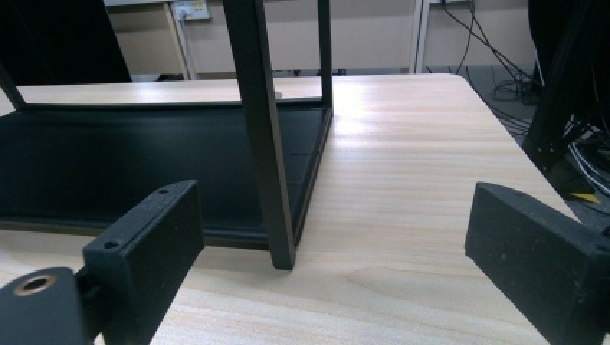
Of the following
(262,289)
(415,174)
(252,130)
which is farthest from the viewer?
(415,174)

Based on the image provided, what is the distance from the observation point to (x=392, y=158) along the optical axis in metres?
0.167

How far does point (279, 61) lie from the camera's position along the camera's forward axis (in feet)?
3.992

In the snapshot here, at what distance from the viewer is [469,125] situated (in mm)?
195

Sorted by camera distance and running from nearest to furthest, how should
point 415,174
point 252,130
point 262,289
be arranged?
point 252,130 < point 262,289 < point 415,174

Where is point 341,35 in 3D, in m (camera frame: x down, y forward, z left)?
(-0.491, 1.112, -0.132)

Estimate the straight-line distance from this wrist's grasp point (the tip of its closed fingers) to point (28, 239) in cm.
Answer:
13.0

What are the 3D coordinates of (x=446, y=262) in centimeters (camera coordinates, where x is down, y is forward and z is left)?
(3.1, 10.7, -4.9)

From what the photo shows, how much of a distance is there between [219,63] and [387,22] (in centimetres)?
66.9

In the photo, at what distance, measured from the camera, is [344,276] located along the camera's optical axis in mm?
105

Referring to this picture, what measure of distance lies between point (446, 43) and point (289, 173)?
44.92 inches

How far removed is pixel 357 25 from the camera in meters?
1.082

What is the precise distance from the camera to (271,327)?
0.092 metres

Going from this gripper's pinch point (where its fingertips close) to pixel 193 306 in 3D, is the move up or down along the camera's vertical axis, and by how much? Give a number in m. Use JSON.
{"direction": "down", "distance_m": 0.036}

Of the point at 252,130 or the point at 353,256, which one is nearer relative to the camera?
the point at 252,130

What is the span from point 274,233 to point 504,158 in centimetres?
13.2

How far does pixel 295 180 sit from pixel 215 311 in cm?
5.9

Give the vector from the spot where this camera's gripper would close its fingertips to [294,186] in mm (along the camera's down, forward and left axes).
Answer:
(-1, 18, 13)

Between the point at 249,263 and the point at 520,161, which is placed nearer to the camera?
the point at 249,263

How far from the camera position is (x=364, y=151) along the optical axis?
0.175 meters

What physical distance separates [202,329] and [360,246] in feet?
0.195

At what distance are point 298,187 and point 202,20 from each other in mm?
1268

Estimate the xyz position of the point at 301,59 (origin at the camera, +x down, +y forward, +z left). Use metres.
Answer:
(-0.433, 1.195, 0.013)

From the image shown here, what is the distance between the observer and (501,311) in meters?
0.091

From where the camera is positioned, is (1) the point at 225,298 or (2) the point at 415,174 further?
(2) the point at 415,174

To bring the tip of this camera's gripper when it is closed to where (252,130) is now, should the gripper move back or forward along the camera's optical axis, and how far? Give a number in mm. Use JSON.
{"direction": "back", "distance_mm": 37}

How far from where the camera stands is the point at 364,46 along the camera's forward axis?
1.119 metres
